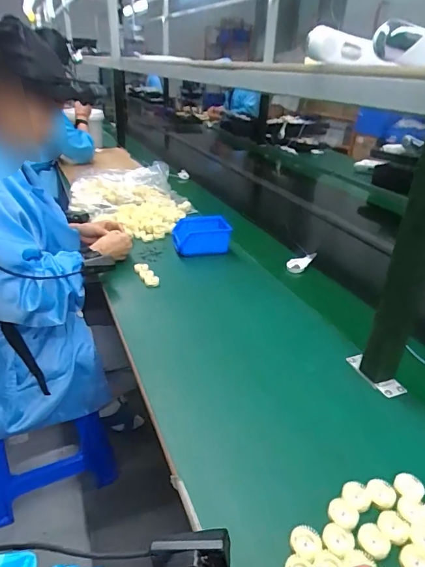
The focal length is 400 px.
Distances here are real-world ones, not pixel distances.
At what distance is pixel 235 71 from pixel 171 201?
0.492 metres

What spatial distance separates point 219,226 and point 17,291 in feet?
1.643

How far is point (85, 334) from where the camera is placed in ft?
3.372

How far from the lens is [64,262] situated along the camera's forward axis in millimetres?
835

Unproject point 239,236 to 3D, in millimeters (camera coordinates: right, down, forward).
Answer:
(78, -135, 1167)

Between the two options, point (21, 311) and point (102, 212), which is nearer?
point (21, 311)

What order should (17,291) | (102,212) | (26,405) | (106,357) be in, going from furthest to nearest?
(102,212) → (106,357) → (26,405) → (17,291)

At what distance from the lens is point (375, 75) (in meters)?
0.609

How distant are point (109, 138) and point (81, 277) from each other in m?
1.777

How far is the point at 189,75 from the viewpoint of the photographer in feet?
3.787

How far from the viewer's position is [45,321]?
0.846 meters

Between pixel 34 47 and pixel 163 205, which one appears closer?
pixel 34 47

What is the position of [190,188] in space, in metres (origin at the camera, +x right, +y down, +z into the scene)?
(-0.093, -0.404, 1.713)

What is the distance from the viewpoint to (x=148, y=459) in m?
1.307

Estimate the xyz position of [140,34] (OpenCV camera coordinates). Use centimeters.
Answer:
(-37.7, -130.1, 210.5)

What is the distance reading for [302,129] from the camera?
2.577 metres

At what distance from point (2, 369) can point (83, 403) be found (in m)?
0.218

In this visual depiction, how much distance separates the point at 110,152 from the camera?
193.2 centimetres

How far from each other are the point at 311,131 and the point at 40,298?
2308 millimetres

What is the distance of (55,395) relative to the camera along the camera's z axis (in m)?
0.994

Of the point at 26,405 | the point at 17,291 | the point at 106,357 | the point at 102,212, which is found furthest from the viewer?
the point at 102,212

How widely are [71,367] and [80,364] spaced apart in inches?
0.89

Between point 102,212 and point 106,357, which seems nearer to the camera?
point 106,357
